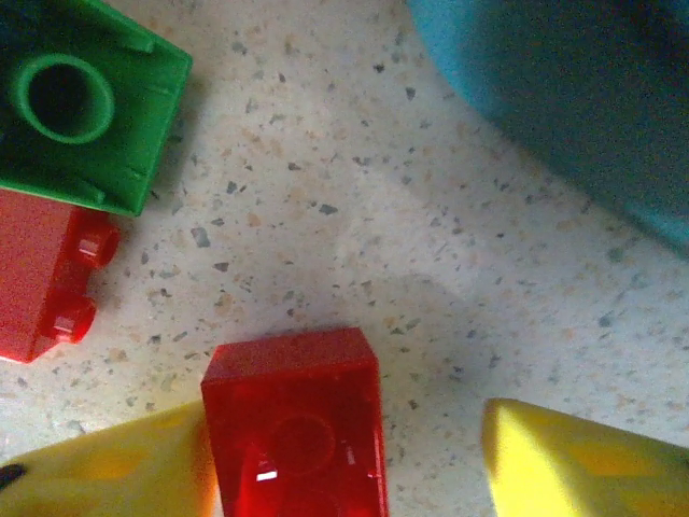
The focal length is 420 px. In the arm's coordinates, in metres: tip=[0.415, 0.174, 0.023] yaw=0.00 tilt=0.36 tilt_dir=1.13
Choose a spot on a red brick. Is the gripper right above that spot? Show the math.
Red brick: pixel (293, 420)
Where the gripper would land: (352, 419)
Error right in the image ≈ -0.013 m
Error up in the image ≈ 0.008 m
Image right, in the arm's axes = (cos(yaw), sin(yaw)) = (cos(0.00), sin(0.00)) = (1.000, 0.000)
Image up, in the arm's axes = (-sin(yaw), cos(yaw)) = (0.000, 1.000)
Move = error right × image right + error up × image up = -0.013 × (1.000, 0.000) + 0.008 × (0.000, 1.000) = (-0.013, 0.008) m
Goal = tip + move = (0.415, 0.174) + (-0.013, 0.008) = (0.402, 0.182) m
Length of the move = √((-0.013)² + 0.008²) = 0.015 m
Lined up (within 0.02 m)? 0.015 < 0.02, so yes
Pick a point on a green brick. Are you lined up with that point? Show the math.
Green brick: pixel (81, 102)
Where the gripper would land: (352, 419)
Error right in the image ≈ -0.046 m
Error up in the image ≈ 0.064 m
Image right, in the arm's axes = (cos(yaw), sin(yaw)) = (cos(0.00), sin(0.00)) = (1.000, 0.000)
Image up, in the arm's axes = (-sin(yaw), cos(yaw)) = (0.000, 1.000)
Move = error right × image right + error up × image up = -0.046 × (1.000, 0.000) + 0.064 × (0.000, 1.000) = (-0.046, 0.064) m
Goal = tip + move = (0.415, 0.174) + (-0.046, 0.064) = (0.369, 0.238) m
Length of the move = √((-0.046)² + 0.064²) = 0.079 m
Lined up (within 0.02 m)? 0.079 ≥ 0.02, so no
